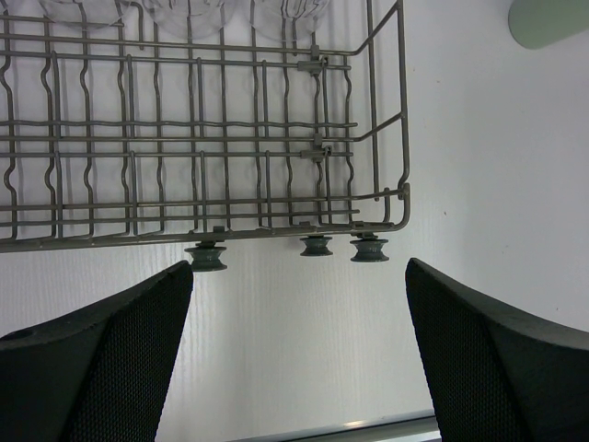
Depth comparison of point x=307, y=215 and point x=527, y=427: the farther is point x=307, y=215.
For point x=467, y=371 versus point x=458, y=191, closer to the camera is point x=467, y=371.
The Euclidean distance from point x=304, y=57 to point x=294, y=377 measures 307 millimetres.
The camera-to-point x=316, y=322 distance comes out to 350 millimetres.
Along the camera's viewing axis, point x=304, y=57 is 345 millimetres out.
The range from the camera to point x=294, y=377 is 346 millimetres.
